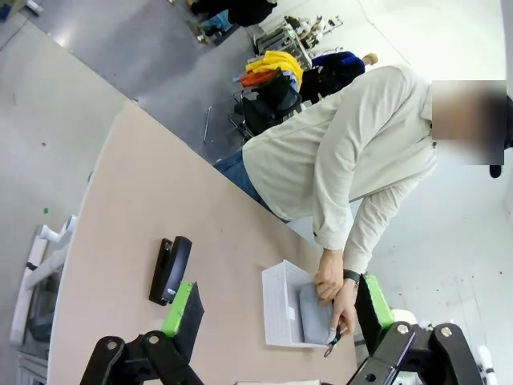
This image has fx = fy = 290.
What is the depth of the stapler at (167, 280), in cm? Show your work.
Physical size ~ 12.1 cm
Edge pixels: (161, 305), (178, 235)
Apparent size = sqrt((178 - 161)**2 + (305 - 235)**2) = 72 px
Distance from the camera = focal length * physical size / apparent size = 290 * 12.1 / 72 = 48.7 cm
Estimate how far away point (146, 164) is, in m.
0.540
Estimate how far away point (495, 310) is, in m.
2.439
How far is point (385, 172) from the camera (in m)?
0.820
